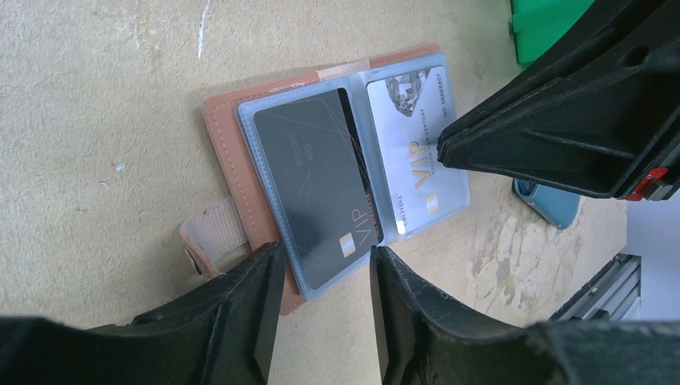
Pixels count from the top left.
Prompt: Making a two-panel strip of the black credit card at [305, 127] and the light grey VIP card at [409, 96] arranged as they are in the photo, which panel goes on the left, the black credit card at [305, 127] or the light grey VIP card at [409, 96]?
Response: The black credit card.

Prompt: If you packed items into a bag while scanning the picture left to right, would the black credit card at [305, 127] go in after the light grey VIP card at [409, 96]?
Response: No.

